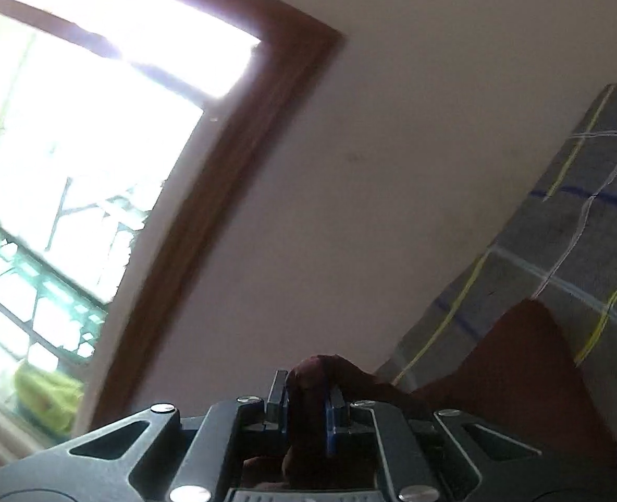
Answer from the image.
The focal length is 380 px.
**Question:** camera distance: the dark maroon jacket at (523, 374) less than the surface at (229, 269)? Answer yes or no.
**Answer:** Yes.

